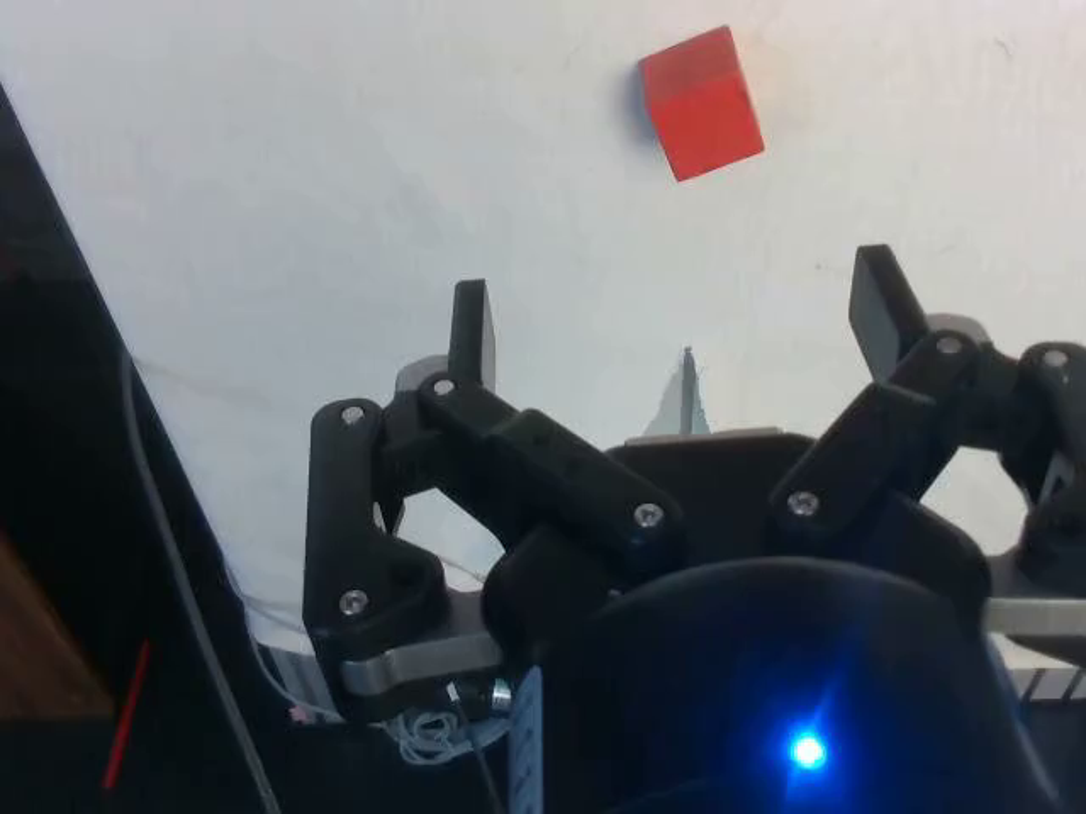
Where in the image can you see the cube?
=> column 703, row 105
